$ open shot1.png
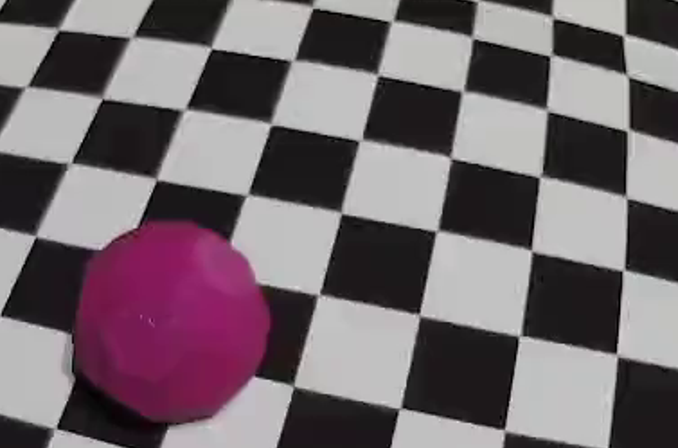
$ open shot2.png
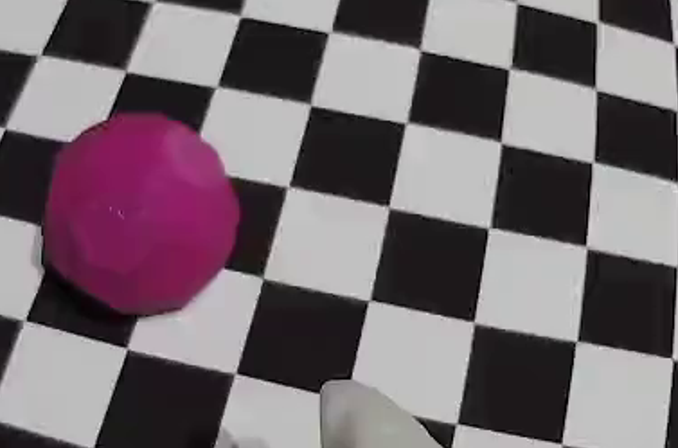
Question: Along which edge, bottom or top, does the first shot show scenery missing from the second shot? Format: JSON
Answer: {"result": "top"}

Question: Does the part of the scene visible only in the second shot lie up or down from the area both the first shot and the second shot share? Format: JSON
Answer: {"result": "down"}

